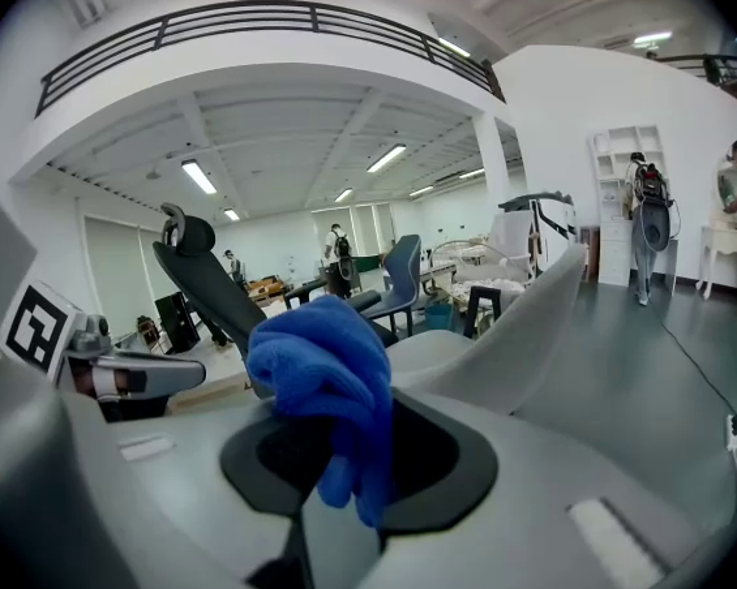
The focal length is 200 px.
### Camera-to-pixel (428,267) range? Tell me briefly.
The camera sees pixel (428,267) at a depth of 6.0 feet.

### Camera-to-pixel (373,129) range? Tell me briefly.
The camera sees pixel (373,129) at a depth of 8.3 feet.

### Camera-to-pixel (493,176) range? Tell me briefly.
The camera sees pixel (493,176) at a depth of 6.9 feet.

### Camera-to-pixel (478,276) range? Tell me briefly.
The camera sees pixel (478,276) at a depth of 4.2 feet.

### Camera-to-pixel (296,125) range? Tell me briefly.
The camera sees pixel (296,125) at a depth of 6.6 feet.

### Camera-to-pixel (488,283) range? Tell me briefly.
The camera sees pixel (488,283) at a depth of 3.4 feet.

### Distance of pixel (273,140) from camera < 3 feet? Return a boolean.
false

